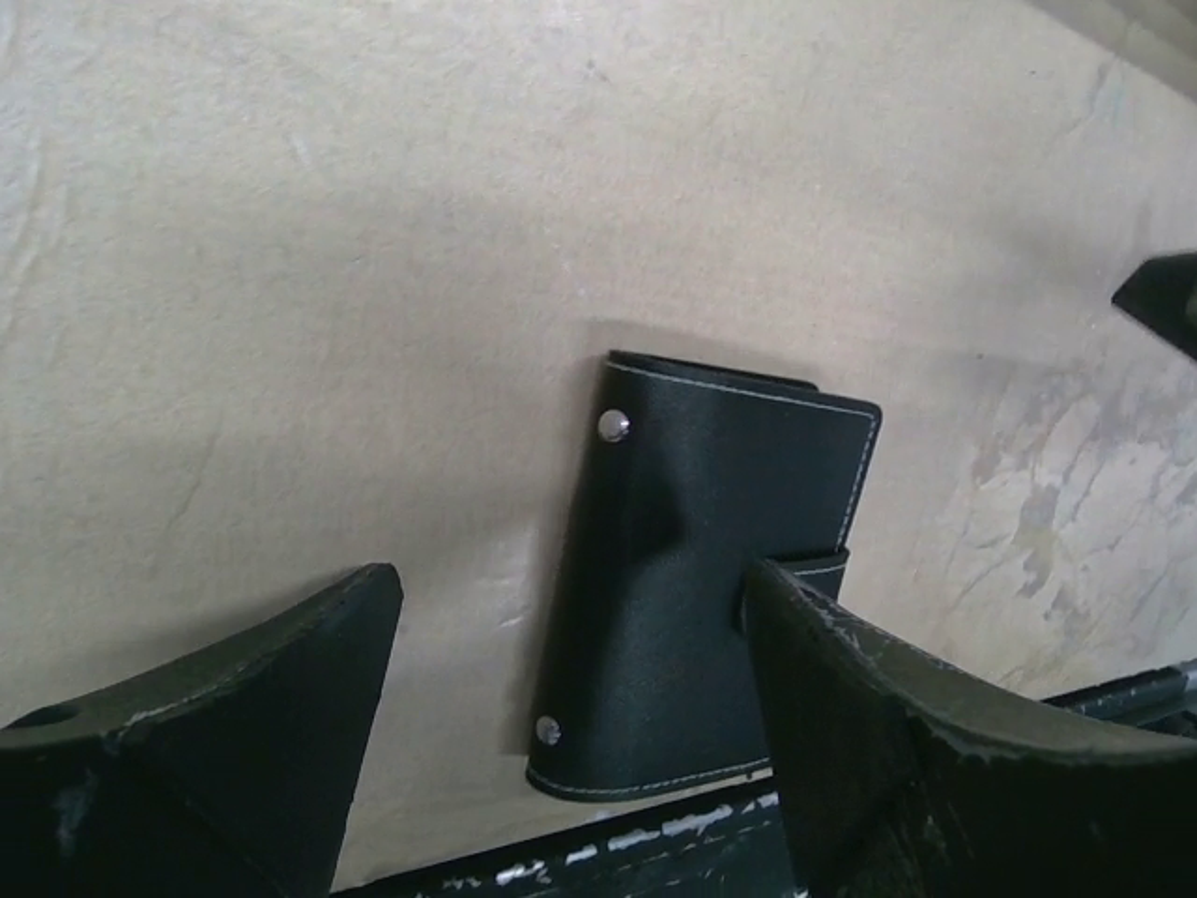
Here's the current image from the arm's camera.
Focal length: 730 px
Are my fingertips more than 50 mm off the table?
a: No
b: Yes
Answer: a
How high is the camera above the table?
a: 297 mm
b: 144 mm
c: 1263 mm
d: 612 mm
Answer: b
